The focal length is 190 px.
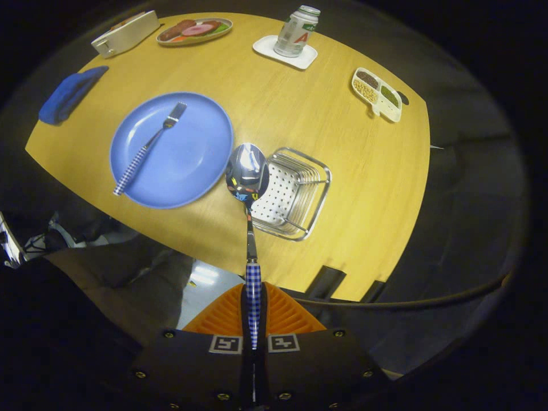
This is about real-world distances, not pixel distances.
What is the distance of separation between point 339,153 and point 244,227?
0.757 ft

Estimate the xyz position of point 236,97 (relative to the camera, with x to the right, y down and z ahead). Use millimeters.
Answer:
(-61, -222, 277)

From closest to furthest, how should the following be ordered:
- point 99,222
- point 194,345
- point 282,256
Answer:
point 194,345
point 282,256
point 99,222

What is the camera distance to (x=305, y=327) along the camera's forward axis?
7.4cm

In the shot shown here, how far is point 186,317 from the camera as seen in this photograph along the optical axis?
3.255 ft

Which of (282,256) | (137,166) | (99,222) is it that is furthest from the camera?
(99,222)

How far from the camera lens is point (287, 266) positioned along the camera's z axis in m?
0.321

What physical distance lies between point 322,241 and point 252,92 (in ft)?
1.117

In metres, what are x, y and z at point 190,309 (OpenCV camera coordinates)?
(-0.573, 0.841, 1.032)

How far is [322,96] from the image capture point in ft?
1.013

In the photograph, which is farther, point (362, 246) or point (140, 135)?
point (362, 246)

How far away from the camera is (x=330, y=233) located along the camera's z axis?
333 mm

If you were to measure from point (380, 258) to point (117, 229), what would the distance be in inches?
46.37

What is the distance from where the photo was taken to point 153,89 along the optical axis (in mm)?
235

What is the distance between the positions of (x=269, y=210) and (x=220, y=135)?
0.158 meters

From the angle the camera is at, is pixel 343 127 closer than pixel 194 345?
No

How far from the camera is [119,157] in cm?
22.4

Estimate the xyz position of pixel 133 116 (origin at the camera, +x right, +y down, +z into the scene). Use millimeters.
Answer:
(-229, -177, 212)

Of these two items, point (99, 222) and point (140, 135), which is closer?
point (140, 135)

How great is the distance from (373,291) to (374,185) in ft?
0.923

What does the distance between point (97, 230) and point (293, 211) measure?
0.768 meters

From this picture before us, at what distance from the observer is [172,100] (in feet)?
0.764

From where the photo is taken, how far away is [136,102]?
230 mm
